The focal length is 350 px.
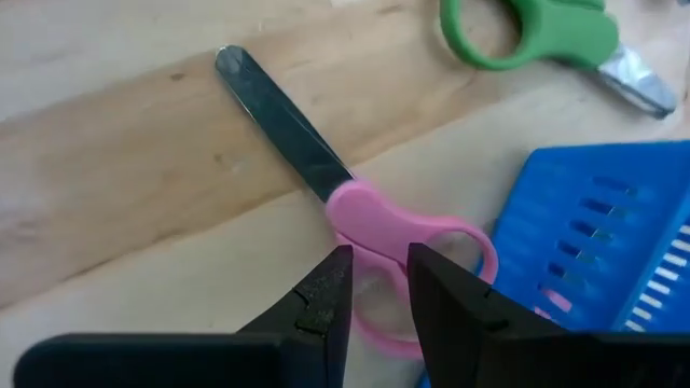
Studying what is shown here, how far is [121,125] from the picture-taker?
0.087 meters

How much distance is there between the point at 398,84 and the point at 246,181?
0.178 feet

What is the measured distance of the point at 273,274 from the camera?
114mm

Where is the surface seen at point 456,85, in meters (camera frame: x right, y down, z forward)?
(0.035, -0.036, 0.113)

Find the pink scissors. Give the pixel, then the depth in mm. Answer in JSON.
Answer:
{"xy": [356, 217], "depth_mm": 111}

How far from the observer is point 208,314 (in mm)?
111

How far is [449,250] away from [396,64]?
69 mm

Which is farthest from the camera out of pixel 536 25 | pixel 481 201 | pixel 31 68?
pixel 481 201

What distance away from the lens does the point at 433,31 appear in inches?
4.13

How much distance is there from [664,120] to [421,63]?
0.408ft

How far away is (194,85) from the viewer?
8.9cm

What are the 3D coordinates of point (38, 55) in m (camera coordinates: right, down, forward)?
(-0.069, -0.032, 0.077)

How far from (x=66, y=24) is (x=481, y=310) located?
10.7 centimetres

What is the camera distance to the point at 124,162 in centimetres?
9.0

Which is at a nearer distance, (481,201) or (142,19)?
(142,19)

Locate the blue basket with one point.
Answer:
(604, 237)

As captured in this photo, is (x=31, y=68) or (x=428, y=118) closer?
(x=31, y=68)

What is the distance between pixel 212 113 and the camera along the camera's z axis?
9.3 cm

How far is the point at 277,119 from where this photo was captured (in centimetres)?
9.6
